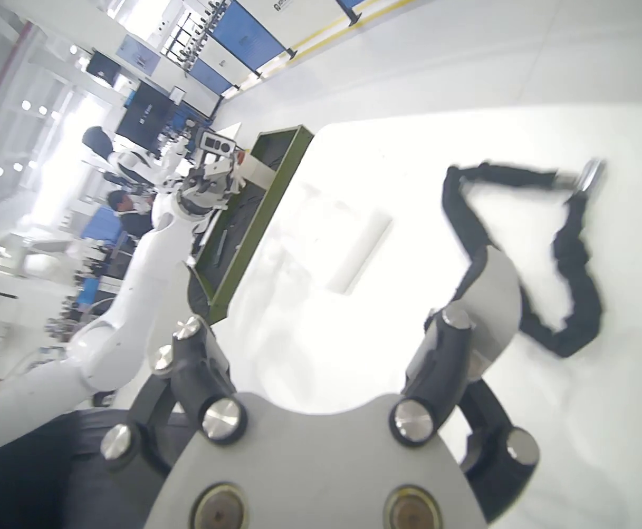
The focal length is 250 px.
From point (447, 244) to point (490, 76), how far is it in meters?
1.50

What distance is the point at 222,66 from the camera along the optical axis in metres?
4.43

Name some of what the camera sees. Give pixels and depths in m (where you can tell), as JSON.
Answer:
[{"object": "chain lock", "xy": [575, 278]}, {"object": "dark green bin", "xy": [254, 220], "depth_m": 0.784}]

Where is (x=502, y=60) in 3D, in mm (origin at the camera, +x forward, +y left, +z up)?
(1187, -956, 1068)

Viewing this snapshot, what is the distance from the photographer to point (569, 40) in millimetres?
964

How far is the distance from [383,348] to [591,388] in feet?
0.69

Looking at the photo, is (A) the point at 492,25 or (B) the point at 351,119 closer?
(A) the point at 492,25

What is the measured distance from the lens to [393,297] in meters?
0.37

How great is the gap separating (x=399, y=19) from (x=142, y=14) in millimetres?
5342

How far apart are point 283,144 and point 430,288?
2.701 ft

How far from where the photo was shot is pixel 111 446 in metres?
0.06

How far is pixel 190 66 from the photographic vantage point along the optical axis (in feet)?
14.82

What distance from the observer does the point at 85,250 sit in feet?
15.40

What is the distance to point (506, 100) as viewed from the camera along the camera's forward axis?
1.12m

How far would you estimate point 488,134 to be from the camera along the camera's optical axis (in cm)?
33.4

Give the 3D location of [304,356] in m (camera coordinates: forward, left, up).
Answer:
(0.455, 0.029, -0.164)

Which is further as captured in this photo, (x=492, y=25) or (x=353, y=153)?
(x=492, y=25)

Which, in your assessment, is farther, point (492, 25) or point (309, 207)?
point (492, 25)
